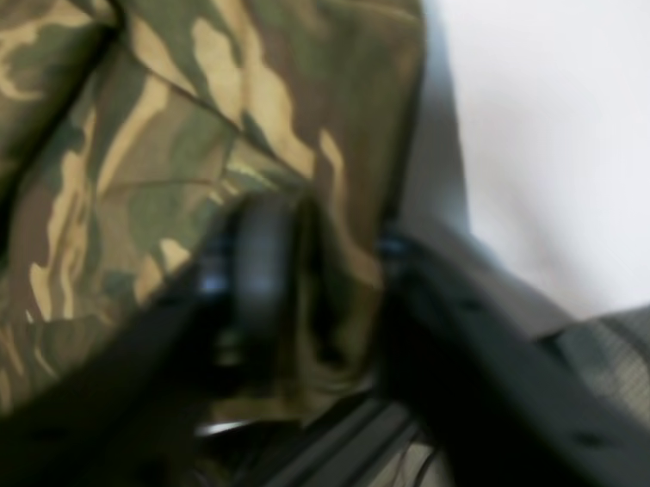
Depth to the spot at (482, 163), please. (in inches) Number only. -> 4.0
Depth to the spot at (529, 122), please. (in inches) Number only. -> 3.8
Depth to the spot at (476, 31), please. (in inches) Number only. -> 3.9
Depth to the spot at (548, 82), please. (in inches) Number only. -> 3.7
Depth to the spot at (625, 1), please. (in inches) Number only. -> 3.4
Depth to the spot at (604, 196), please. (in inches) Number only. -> 3.6
